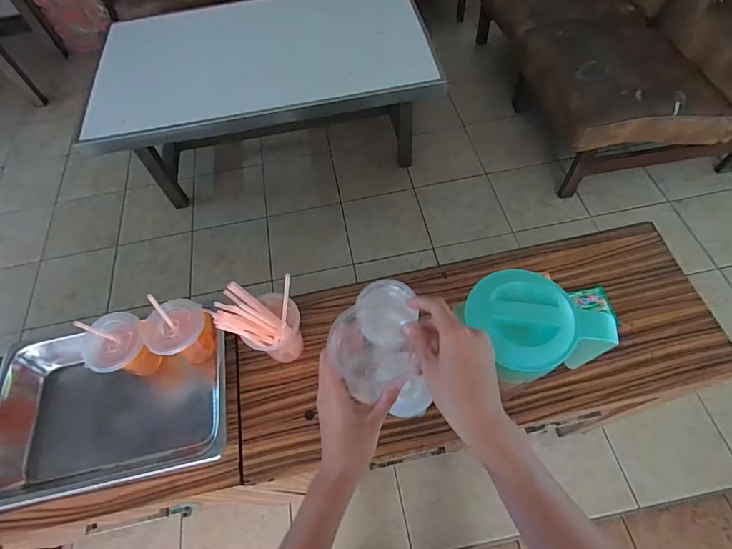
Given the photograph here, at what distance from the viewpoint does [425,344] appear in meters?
0.36

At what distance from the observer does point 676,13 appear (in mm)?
1386

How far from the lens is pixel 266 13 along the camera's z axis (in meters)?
1.58

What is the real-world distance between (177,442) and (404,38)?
61.53 inches

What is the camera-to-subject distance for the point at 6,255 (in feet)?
5.12

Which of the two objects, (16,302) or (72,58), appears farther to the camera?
(72,58)

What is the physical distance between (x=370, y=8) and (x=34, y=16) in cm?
176.0

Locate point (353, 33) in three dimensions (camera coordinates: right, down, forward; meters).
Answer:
(-0.050, -0.961, 1.625)

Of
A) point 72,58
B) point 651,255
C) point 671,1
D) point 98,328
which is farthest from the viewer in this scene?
point 72,58

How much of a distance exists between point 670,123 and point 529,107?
567 mm

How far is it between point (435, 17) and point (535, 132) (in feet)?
2.88

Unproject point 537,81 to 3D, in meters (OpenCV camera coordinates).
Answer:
(0.575, -0.648, 1.371)

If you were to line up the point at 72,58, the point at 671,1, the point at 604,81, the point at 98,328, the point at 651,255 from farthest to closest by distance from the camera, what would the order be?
1. the point at 72,58
2. the point at 671,1
3. the point at 604,81
4. the point at 651,255
5. the point at 98,328

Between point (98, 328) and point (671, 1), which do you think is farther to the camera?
point (671, 1)

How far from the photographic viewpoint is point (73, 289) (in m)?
1.50

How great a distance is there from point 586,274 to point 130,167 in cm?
179.2

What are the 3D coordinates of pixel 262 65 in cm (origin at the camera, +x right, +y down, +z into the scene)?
(-41.7, -84.5, 164.9)

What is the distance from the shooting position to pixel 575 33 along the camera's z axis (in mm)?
1357

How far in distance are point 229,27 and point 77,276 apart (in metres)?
1.10

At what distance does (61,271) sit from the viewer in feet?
5.03

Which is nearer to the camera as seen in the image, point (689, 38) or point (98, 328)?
point (98, 328)

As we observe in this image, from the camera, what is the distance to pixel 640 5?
160.6 cm

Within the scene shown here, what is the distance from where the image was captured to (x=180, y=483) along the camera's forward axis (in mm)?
594
